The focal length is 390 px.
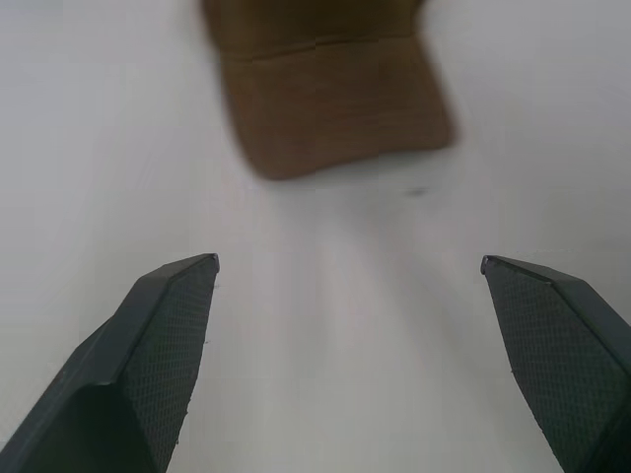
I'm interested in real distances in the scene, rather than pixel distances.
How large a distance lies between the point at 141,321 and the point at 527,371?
77mm

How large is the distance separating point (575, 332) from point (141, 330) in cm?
7.4

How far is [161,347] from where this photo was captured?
0.067m

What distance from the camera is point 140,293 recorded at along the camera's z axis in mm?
71

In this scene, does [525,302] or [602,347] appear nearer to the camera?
[602,347]

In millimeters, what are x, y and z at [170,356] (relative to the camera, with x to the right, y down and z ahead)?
(-26, 21, 70)

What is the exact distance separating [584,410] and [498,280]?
3.6 cm

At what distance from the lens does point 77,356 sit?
0.061 metres

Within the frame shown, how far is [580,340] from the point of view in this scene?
66mm

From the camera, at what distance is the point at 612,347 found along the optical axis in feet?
0.199

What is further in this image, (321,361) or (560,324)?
(321,361)

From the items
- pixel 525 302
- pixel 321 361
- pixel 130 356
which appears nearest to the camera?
pixel 130 356

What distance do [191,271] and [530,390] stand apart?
0.076 meters

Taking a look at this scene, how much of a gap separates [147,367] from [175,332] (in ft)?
0.036

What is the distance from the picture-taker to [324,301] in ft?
0.683

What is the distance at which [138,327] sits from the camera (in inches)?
2.47

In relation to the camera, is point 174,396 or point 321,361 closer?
point 174,396

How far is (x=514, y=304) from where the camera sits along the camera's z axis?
0.288 feet

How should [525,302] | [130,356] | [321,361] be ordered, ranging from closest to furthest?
[130,356]
[525,302]
[321,361]

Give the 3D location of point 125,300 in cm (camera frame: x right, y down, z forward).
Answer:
(-3.4, 1.1, 7.0)

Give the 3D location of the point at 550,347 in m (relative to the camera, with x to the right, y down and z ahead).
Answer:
(0.045, 0.021, 0.074)

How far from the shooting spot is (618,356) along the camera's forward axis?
59mm
